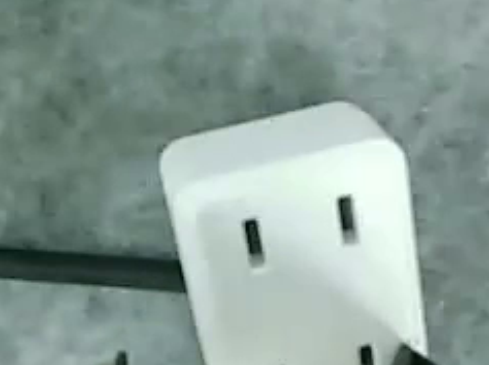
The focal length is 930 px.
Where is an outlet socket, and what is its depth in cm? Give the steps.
Location: (291, 287)
Endpoints: (197, 328), (420, 275)
Span in the image = sqrt((420 - 197)^2 + (328 - 275)^2) = 229 px
Actual span: about 2.9 cm
Depth = focal length * actual span / span in the image = 930 * 2.9 / 229 = 11.8 cm
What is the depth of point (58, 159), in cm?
12.5
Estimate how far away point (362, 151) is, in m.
0.11
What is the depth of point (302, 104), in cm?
12.1
